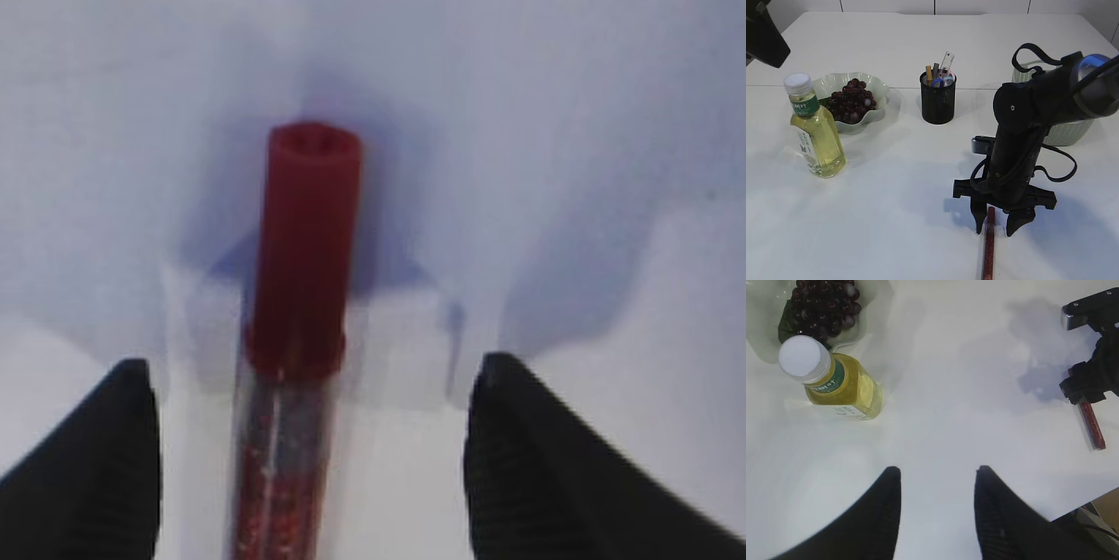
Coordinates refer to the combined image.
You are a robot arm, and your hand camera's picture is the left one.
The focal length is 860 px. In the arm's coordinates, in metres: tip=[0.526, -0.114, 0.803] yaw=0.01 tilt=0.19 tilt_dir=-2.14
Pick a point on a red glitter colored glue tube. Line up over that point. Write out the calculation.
Red glitter colored glue tube: pixel (292, 412)
Where the gripper would land: (308, 381)
Offset right in the image ~ -0.002 m
Offset up in the image ~ 0.001 m
Image right, in the arm's axes = (cos(yaw), sin(yaw)) = (cos(0.01), sin(0.01)) = (1.000, 0.010)
Image up, in the arm's axes = (-sin(yaw), cos(yaw)) = (-0.010, 1.000)
Move = offset right * image right + offset up * image up = -0.002 * (1.000, 0.010) + 0.001 * (-0.010, 1.000) = (-0.002, 0.001) m
Goal = tip + move = (0.526, -0.114) + (-0.002, 0.001) = (0.524, -0.113) m
Length of the move = sqrt((-0.002)**2 + 0.001**2) = 0.002 m
Lined up before the move (within 0.02 m)? 0.002 < 0.02, so yes
